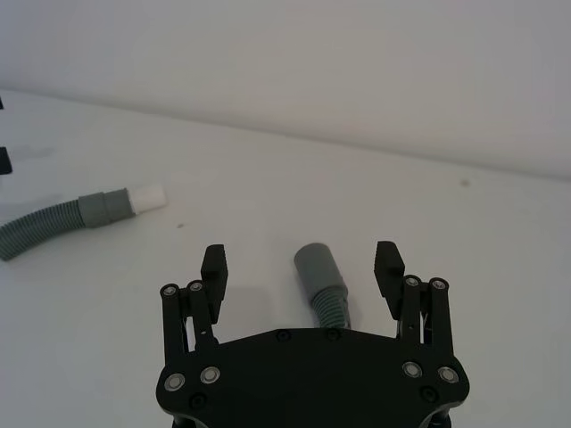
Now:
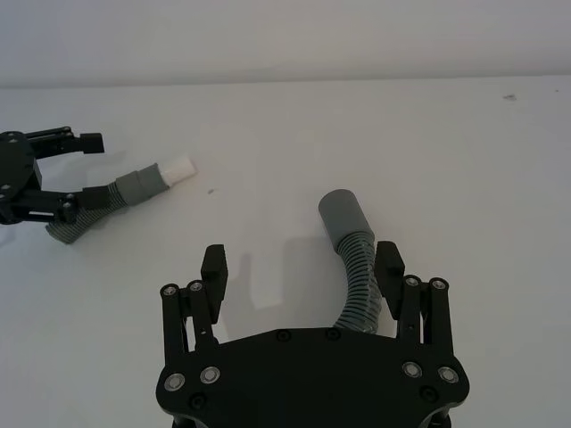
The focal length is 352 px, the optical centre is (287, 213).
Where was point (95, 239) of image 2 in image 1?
[38, 259]
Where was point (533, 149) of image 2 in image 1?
[486, 233]
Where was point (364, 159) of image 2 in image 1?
[338, 218]
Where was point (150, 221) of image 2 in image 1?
[108, 248]
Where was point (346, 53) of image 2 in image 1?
[327, 118]
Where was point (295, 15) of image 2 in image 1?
[288, 74]
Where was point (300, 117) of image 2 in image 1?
[278, 167]
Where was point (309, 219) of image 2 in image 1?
[282, 270]
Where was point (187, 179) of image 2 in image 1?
[156, 210]
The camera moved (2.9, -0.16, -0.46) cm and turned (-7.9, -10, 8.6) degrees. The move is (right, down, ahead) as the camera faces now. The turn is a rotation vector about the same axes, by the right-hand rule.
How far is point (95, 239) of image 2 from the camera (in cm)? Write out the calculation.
In image 1: (38, 259)
Lens distortion: small
With the camera's turn undone = (38, 259) rotated by (7.9, 10, -8.6) degrees = (128, 237)
Parallax in x = 128 - 95 = 33 px
Pixels from centre = 128 - 287 = -159 px
Depth = (focal length * move right - pixels from centre * move ahead) / parallax = (352 * 2.9 - (-159) * (-0.46)) / 33 = (1020.8 - 73.14) / 33 = 947.66 / 33 = 28.7 cm
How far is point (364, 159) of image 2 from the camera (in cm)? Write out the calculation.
In image 1: (338, 218)
Lens distortion: small
With the camera's turn undone = (338, 218) rotated by (7.9, 10, -8.6) degrees = (400, 156)
Parallax in x = 400 - 364 = 36 px
Pixels from centre = 400 - 287 = 113 px
Depth = (focal length * move right - pixels from centre * move ahead) / parallax = (352 * 2.9 - 113 * (-0.46)) / 36 = (1020.8 - (-51.98)) / 36 = 1072.78 / 36 = 29.8 cm
